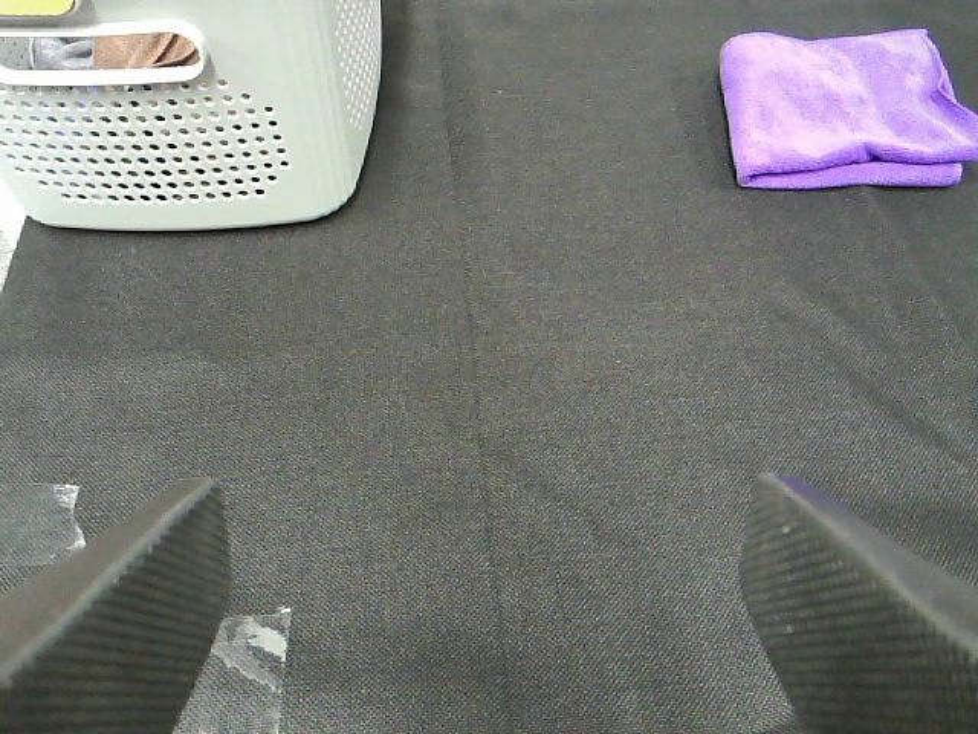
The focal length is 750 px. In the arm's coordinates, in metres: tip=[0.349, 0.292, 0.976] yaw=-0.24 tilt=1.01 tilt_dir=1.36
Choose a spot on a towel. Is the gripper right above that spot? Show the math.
Towel: pixel (850, 110)
Where the gripper would land: (490, 732)
Gap right in the image ≈ 0.221 m
Gap up in the image ≈ 0.345 m
Image right, in the arm's axes = (cos(yaw), sin(yaw)) = (cos(-0.24), sin(-0.24)) = (0.971, -0.238)
Image up, in the arm's axes = (-sin(yaw), cos(yaw)) = (0.238, 0.971)
Move = gap right × image right + gap up × image up = 0.221 × (0.971, -0.238) + 0.345 × (0.238, 0.971) = (0.297, 0.282) m
Goal = tip + move = (0.349, 0.292) + (0.297, 0.282) = (0.646, 0.574) m
Length of the move = √(0.297² + 0.282²) = 0.410 m
Lined up (within 0.02 m)? 0.410 ≥ 0.02, so no
